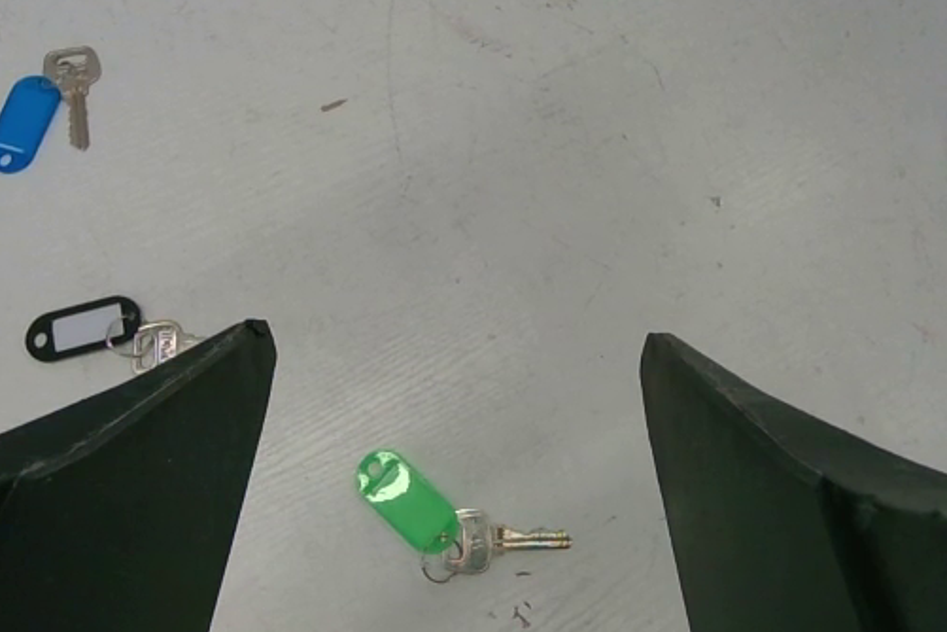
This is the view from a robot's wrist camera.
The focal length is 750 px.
**Question:** How far forward until the jaws are level with the small silver key seen at (72, 67)?
Options: 0.083 m | 0.131 m | 0.208 m | 0.330 m
**Answer:** 0.208 m

**Question:** What is the remaining forward travel for the fingers to reach the tiny silver key seen at (484, 540)?
Options: 0.039 m | 0.021 m
**Answer:** 0.021 m

**Question:** Quick one: lateral offset from the jaws to the tiny silver key seen at (484, 540)? Report lengths in metres.
**Answer:** 0.007 m to the right

**Question:** Should you shift left or right to be lined up with the small silver key seen at (72, 67)?
Options: right | left
**Answer:** left

